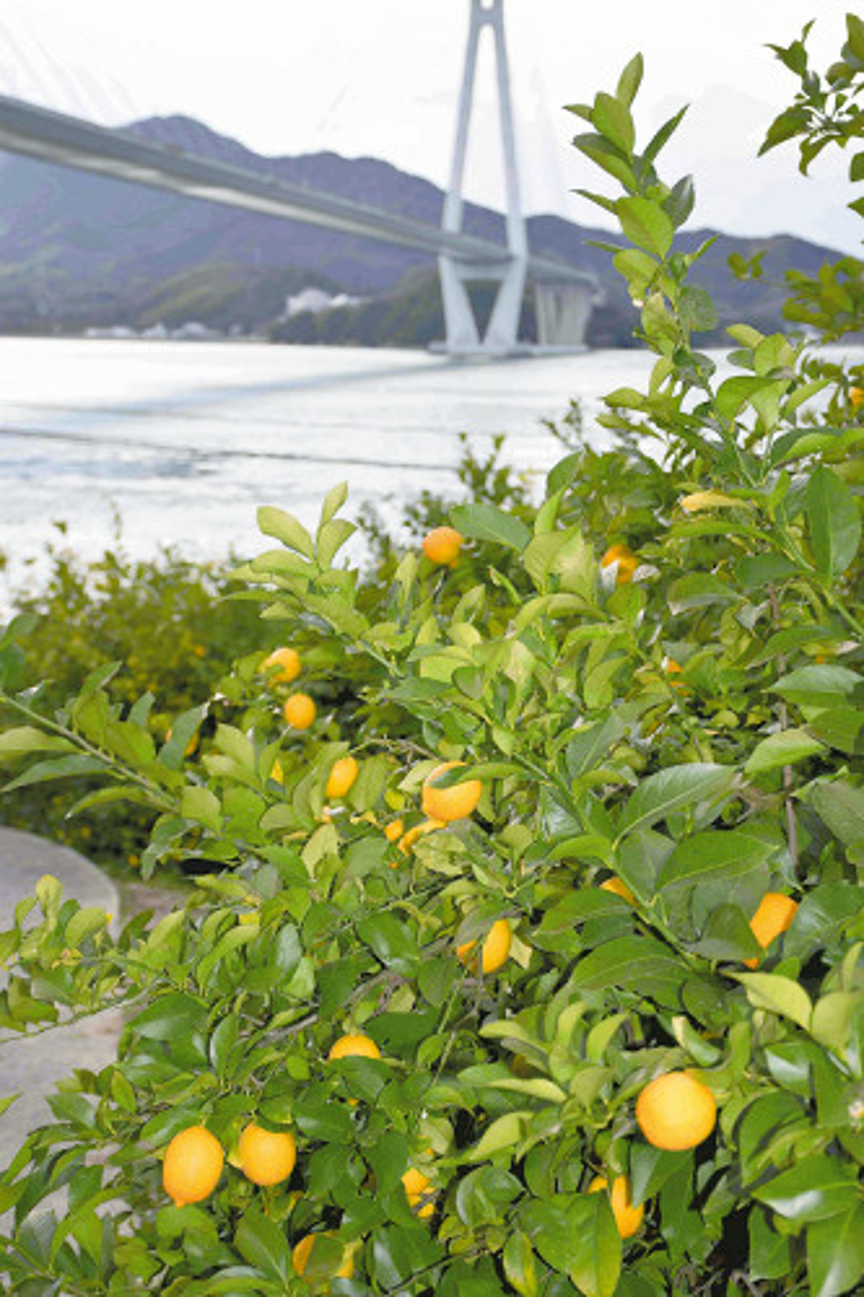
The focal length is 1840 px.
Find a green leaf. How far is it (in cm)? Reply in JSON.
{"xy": [673, 792], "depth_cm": 155.1}
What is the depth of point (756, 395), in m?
1.679
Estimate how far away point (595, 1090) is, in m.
1.501
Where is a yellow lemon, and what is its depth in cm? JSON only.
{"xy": [675, 1111], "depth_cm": 144.4}
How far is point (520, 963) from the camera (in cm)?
181.9
